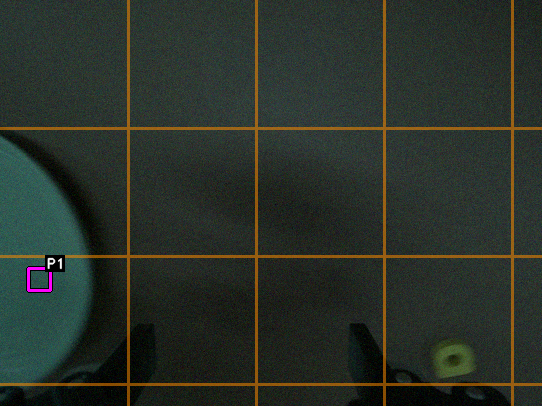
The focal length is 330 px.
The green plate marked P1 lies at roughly 9.1 inches from the camera.
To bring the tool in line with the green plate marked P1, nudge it left.
